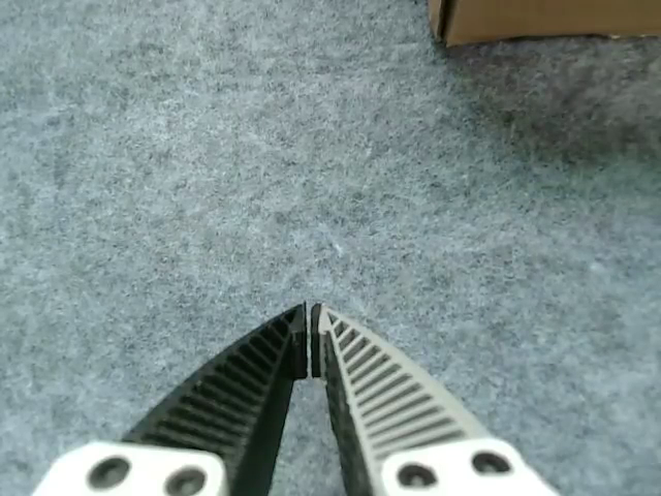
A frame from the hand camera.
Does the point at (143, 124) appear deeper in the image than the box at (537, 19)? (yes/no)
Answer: Yes
